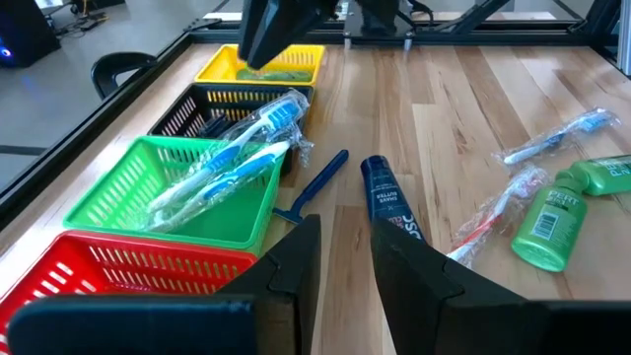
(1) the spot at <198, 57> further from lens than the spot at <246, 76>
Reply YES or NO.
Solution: YES
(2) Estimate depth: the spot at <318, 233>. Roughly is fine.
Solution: ~9 centimetres
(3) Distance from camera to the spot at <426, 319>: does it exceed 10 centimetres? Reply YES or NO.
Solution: NO
